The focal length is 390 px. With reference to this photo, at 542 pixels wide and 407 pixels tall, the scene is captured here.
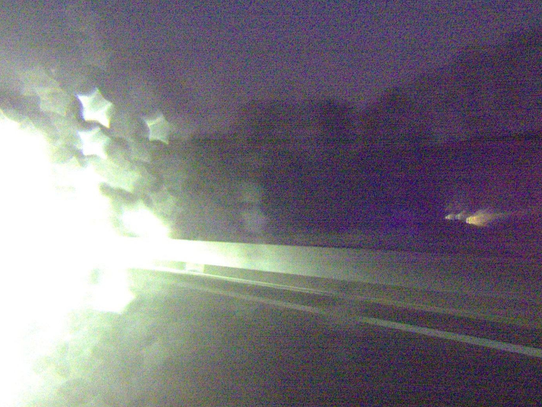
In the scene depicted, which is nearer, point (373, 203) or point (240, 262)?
point (240, 262)

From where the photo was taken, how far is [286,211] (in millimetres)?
44090

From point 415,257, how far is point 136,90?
6082mm

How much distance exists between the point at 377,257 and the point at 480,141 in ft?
127

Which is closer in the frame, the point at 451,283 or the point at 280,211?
the point at 451,283

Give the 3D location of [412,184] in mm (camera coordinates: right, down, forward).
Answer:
(12861, -1723, 35589)

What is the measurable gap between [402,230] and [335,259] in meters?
25.6

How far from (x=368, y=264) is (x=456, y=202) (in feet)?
91.7

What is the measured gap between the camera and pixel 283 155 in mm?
55494

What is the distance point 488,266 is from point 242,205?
150ft

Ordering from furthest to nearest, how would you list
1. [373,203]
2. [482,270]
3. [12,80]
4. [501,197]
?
[373,203]
[501,197]
[482,270]
[12,80]

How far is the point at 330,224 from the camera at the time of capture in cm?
3895

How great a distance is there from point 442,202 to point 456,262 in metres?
28.0

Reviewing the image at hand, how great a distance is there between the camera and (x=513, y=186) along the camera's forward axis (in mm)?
29679

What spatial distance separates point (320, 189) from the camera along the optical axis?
4261cm

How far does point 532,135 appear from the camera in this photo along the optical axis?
36.7m

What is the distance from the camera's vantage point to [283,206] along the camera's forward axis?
4652 centimetres

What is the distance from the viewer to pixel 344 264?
295 inches

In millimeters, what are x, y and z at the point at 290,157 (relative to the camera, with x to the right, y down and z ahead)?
(2603, -6053, 53376)

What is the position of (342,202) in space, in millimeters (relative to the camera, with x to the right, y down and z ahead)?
(7108, -56, 38597)

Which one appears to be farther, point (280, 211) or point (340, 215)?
point (280, 211)

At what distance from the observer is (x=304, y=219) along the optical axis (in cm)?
4144

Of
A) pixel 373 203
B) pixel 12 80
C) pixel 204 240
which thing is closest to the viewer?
pixel 12 80
